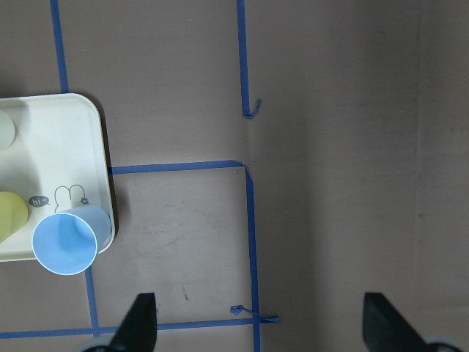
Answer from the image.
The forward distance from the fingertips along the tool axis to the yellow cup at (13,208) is 27.6 centimetres.
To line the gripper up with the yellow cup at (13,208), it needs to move 30.3 centimetres to the left.
